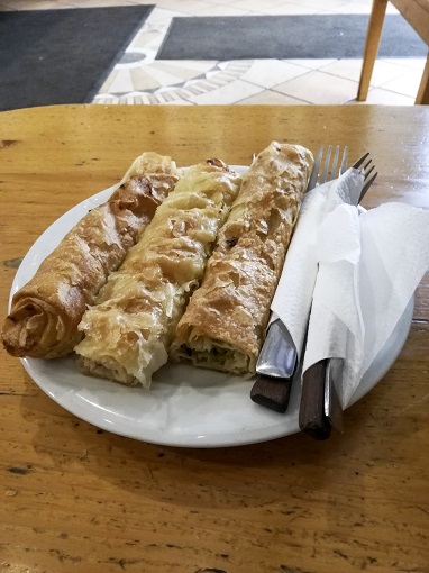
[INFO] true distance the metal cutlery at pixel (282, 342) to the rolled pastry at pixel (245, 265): 7.5 centimetres.
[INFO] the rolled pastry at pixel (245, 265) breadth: 4.5 centimetres.
